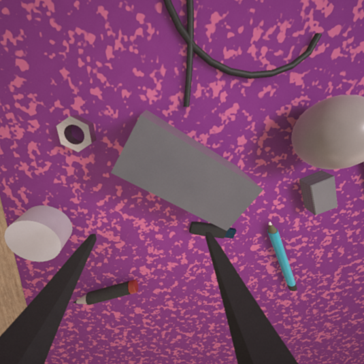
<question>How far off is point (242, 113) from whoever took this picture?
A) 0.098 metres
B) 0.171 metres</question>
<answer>B</answer>
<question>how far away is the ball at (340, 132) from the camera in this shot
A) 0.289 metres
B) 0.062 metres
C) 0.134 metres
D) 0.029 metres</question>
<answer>C</answer>
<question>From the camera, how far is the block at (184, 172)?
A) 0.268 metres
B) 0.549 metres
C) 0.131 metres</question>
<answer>C</answer>
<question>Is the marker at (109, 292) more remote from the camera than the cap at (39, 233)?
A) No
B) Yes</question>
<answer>B</answer>
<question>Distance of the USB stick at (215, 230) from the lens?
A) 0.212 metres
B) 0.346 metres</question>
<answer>A</answer>
